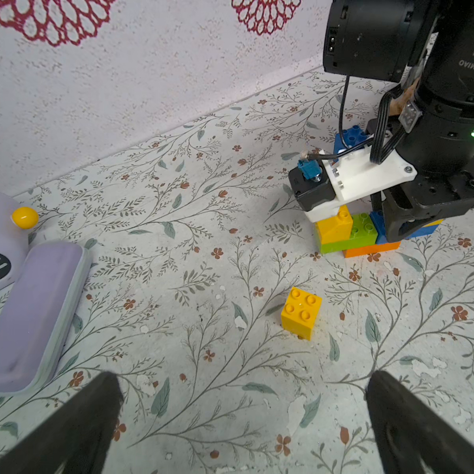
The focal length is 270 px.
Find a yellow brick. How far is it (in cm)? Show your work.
Location: (301, 308)
Edges: (283, 308), (316, 317)
Size in pixels = sqrt((316 - 283)**2 + (317 - 308)**2) = 34 px
True size ~ 3.3 cm
Distance from the camera = focal length * true size / size in pixels = 270 * 3.3 / 34 = 26.2 cm
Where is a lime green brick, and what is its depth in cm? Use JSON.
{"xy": [364, 234], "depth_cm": 27.7}
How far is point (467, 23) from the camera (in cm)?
14.1
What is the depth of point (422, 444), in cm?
6.8
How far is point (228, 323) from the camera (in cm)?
30.2
